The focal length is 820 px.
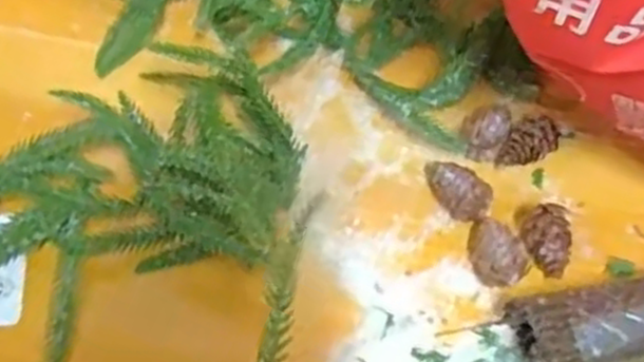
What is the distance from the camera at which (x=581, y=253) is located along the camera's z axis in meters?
0.399

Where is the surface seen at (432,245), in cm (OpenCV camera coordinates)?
(5.5, 3.2, 40.2)

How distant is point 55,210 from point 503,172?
0.738ft

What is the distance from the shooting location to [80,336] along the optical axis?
0.381 meters

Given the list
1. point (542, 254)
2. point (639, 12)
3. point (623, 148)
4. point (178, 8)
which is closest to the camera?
point (639, 12)

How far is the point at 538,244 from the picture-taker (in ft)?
1.273

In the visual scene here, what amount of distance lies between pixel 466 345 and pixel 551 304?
0.044 metres

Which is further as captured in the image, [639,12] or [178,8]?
[178,8]

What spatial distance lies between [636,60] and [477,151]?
0.117 metres

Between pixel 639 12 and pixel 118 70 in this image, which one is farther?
pixel 118 70

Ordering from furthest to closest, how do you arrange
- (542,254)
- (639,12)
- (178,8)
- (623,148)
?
(178,8)
(623,148)
(542,254)
(639,12)

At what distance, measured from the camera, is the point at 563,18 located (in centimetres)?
29.7

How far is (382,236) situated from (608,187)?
123 millimetres

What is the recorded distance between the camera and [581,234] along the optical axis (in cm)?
40.5

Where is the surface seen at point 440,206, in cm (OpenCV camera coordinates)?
(6.0, 1.3, 41.3)

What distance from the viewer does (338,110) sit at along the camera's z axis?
44.8 centimetres

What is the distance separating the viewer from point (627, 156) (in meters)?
0.430

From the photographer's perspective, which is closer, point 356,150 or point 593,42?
point 593,42

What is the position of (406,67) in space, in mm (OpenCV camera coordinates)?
(48, -65, 460)

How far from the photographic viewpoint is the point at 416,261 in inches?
15.66

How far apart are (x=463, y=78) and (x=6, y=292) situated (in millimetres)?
251

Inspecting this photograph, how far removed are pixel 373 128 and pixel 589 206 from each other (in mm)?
120

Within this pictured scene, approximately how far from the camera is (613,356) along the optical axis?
35.7cm
